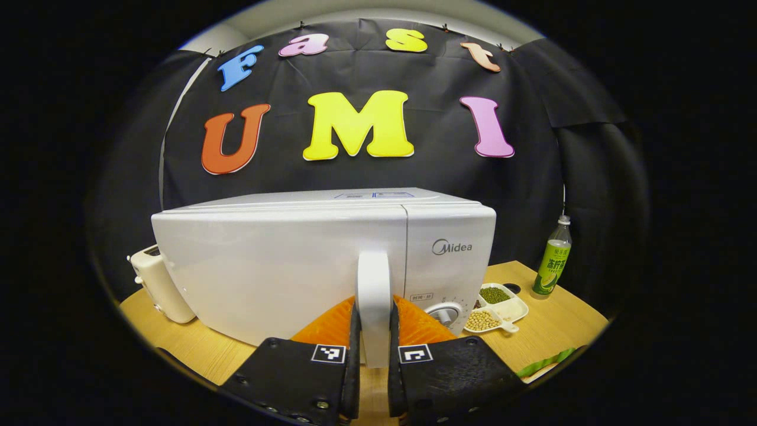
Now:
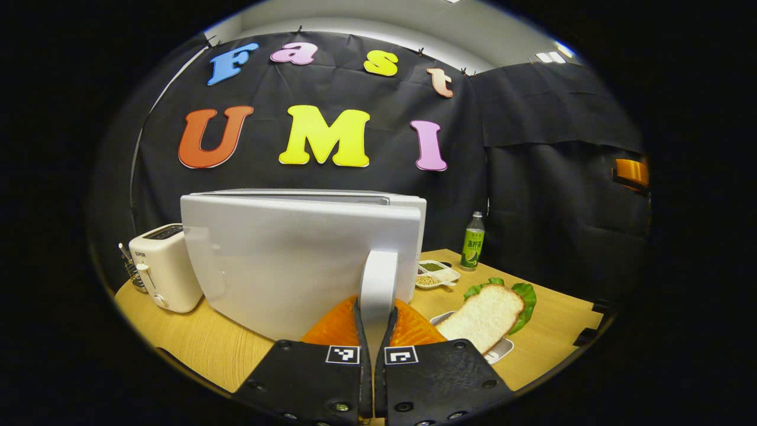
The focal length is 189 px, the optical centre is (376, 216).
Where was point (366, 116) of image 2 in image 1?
[403, 95]
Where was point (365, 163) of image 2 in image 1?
[409, 152]
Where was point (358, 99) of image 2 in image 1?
[389, 78]
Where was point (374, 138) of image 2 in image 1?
[418, 120]
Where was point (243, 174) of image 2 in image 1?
[267, 175]
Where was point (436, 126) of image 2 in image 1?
[493, 103]
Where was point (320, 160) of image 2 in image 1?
[352, 152]
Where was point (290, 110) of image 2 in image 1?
[310, 100]
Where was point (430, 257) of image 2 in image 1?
[494, 276]
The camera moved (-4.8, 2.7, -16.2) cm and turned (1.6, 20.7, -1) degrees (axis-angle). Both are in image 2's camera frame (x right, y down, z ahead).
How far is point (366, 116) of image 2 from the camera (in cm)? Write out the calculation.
In image 1: (403, 95)
Lens distortion: too large to triangulate
Estimated depth ≈ 69.8 cm
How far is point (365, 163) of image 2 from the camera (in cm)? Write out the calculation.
In image 1: (409, 152)
Lens distortion: too large to triangulate
Estimated depth ≈ 70.9 cm
